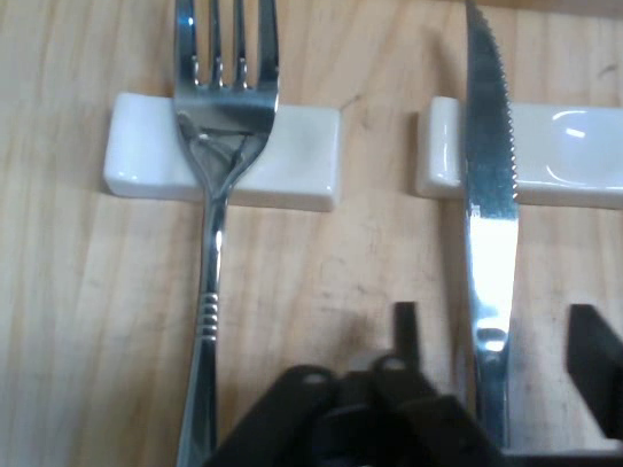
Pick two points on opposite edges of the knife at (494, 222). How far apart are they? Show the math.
True span ≈ 1.7 cm
Edges: (465, 223), (517, 222)
Apparent span = √((517 − 465)² + (223 − 222)²) = 52 px
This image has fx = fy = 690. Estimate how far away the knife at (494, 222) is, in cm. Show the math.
Distance = focal length × true span / apparent span = 690 × 1.7 / 52 = 22.6 cm
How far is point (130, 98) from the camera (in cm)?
22.5
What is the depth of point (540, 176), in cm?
23.0
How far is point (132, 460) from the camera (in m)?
0.213
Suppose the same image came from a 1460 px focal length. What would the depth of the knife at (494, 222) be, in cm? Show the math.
Distance = focal length × true span / apparent span = 1460 × 1.7 / 52 = 47.7 cm
